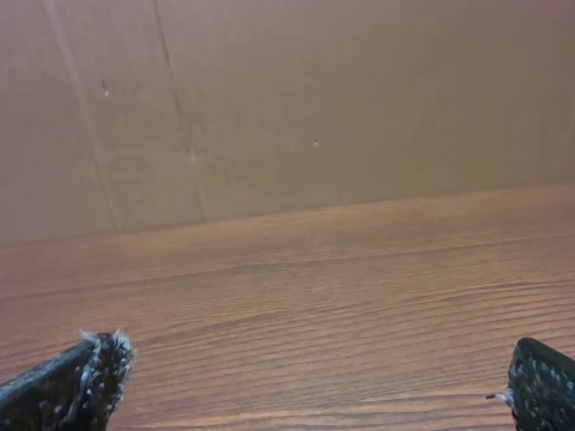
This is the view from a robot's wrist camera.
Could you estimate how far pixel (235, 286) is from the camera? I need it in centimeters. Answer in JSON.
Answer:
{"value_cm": 47}
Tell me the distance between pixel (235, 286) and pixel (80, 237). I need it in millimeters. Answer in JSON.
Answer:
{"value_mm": 349}
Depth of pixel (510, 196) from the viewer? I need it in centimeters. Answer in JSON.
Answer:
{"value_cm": 58}
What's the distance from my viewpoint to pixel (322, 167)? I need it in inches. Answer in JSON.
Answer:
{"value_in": 24}
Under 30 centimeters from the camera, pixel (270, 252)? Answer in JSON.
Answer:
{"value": false}
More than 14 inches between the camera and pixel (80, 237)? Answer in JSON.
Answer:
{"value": true}
